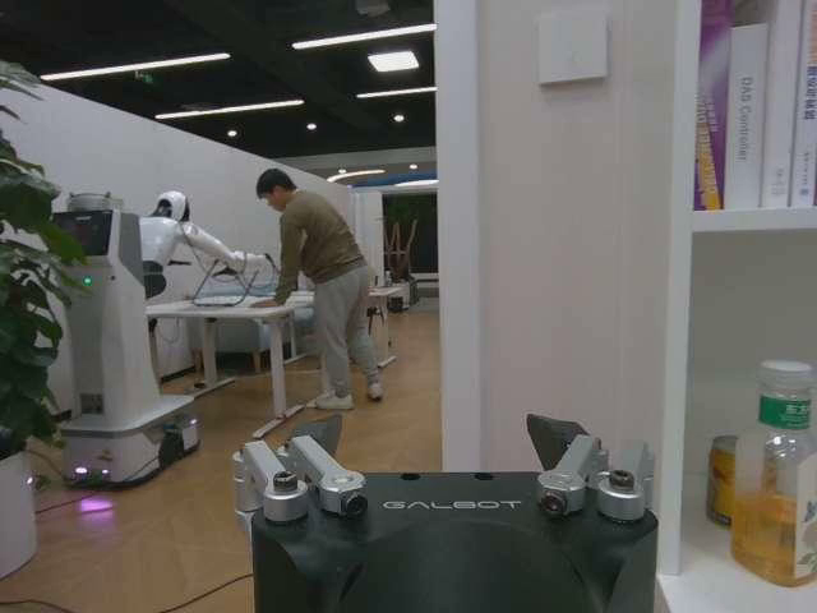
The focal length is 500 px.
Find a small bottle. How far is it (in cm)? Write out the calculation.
Location: (775, 460)
Edge pixels: (774, 360), (774, 582)
Size in pixels = 582 - 360 = 222 px
Actual size ≈ 20.8 cm
Distance from the camera = focal length × actual size / size in pixels = 500 × 20.8 / 222 = 46.8 cm
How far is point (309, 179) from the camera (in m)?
6.059
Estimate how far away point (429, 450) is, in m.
2.625
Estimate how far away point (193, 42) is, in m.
5.837
